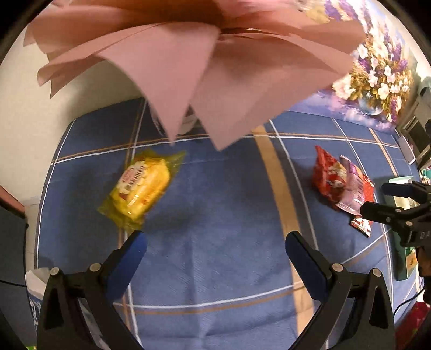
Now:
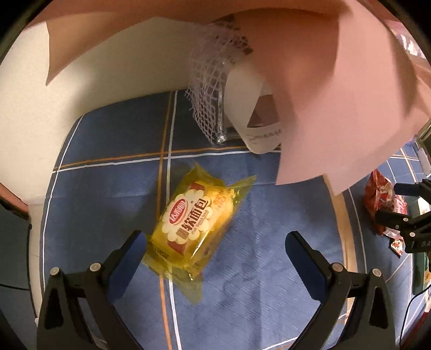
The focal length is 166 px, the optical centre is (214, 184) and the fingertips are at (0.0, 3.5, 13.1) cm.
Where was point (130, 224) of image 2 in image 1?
[103, 193]
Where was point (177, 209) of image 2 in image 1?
[128, 174]
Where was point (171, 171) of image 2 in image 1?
[135, 156]
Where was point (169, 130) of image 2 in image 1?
[136, 127]
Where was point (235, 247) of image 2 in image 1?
[173, 206]
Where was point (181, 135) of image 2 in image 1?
[145, 130]
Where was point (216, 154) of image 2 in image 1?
[168, 142]
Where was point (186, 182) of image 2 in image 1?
[137, 158]
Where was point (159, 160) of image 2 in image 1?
[127, 149]
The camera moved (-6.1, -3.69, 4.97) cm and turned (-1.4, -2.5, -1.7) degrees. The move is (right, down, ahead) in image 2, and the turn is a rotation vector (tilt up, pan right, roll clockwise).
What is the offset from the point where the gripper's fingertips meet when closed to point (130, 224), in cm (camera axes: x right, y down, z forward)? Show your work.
In image 1: (103, 193)
Lens distortion: too large to triangulate
Estimated depth ≈ 15.2 cm
Right of the camera ≈ -8.7 cm
Down from the camera ≈ 4.1 cm
Offset = (right, down, depth) - fingertips = (-8.7, 4.1, 15.2) - (0.0, 3.5, 13.1) = (-8.7, 0.6, 2.1) cm
Between the fingers? no
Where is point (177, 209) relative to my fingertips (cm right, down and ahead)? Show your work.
In image 1: (128, 174)
Lens distortion: too large to triangulate
Estimated depth ≈ 12.0 cm
Right of the camera = (x - centre x) · depth / focal length = (177 - 214) · 12.0 / 166 = -2.7 cm
Down from the camera = (y - centre y) · depth / focal length = (209 - 184) · 12.0 / 166 = 1.8 cm
Offset = (right, down, depth) - fingertips = (-2.7, 1.8, 12.0) - (0.0, 3.5, 13.1) = (-2.7, -1.7, -1.1) cm
Between the fingers? no
